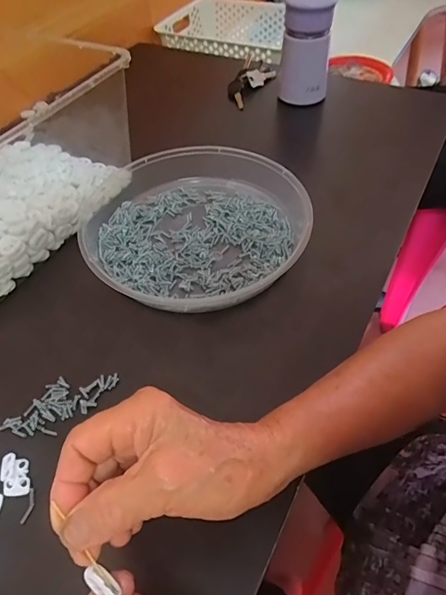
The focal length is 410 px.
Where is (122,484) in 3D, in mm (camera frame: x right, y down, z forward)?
(-49, 91, 199)

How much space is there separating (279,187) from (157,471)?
0.38 metres

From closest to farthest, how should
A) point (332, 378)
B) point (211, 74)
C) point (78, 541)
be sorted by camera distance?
1. point (78, 541)
2. point (332, 378)
3. point (211, 74)

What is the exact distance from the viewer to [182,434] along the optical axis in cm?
20.6

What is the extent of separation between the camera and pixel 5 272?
1.311 ft

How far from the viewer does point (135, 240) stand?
0.45m

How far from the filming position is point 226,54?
0.80m

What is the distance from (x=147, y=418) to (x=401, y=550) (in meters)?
0.24

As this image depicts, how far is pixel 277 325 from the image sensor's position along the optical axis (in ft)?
1.24

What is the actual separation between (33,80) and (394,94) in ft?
1.86

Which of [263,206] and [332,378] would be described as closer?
[332,378]

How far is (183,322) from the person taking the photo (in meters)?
0.38

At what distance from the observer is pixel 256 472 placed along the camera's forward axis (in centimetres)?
20.9

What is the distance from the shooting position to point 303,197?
444 mm

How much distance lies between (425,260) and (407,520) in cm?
86.4

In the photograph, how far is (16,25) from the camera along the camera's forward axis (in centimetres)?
61.0

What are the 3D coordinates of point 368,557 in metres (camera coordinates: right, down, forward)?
(0.120, 0.214, 0.338)

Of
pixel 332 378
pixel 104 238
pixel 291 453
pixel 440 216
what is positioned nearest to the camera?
pixel 291 453

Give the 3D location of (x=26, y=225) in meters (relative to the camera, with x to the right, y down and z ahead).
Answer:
(-0.196, -0.072, 0.409)

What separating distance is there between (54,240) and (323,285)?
0.29 m

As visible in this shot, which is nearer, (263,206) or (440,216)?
(263,206)

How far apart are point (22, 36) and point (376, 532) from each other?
0.78 meters

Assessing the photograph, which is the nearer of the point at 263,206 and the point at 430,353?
the point at 430,353
